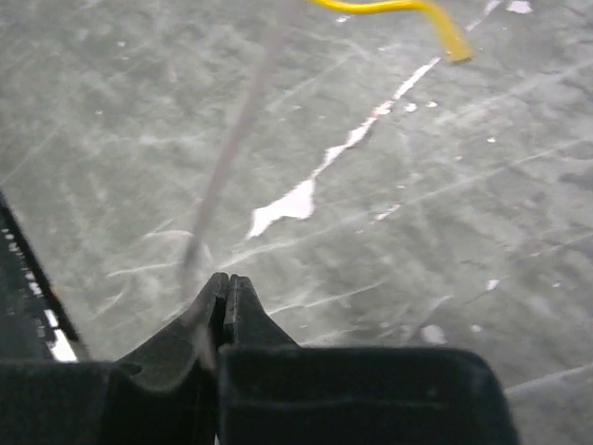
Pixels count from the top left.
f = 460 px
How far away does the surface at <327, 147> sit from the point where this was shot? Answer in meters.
0.214 m or so.

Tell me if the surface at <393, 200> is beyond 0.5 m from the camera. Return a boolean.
False

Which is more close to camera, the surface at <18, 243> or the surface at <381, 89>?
The surface at <381, 89> is nearer the lens.

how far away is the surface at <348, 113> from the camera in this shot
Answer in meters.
Close to 0.215 m.

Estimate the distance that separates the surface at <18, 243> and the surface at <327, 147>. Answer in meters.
It's about 0.189 m.

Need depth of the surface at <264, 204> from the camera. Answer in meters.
0.215 m or so.

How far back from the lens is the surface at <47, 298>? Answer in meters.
It's roughly 0.239 m from the lens.

